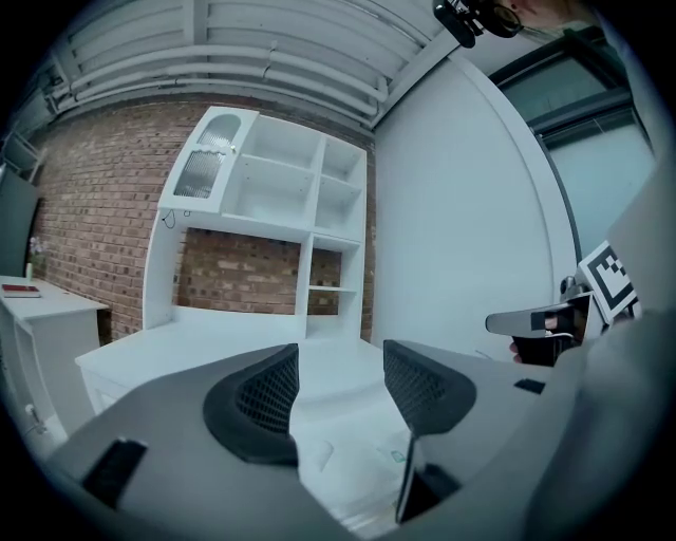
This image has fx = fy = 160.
camera depth of point (409, 372): 69 mm
depth of point (333, 332): 817 mm
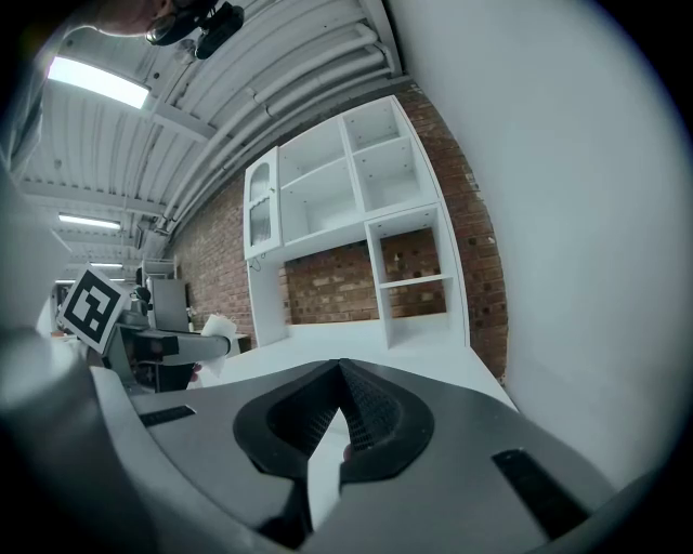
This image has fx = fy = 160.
camera depth of point (472, 280): 684 mm
depth of point (397, 366): 434 mm
